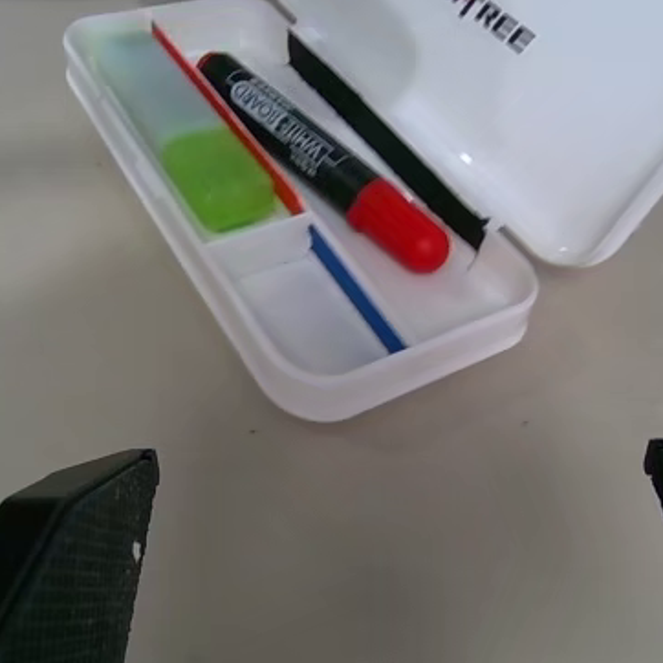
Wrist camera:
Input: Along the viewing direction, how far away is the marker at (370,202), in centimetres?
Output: About 22 centimetres from the camera.
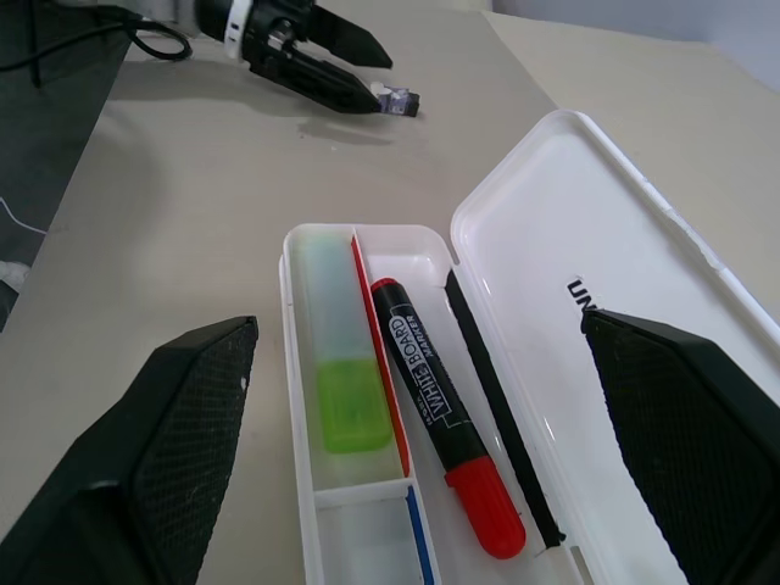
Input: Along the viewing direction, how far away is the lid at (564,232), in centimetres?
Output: About 19 centimetres from the camera.
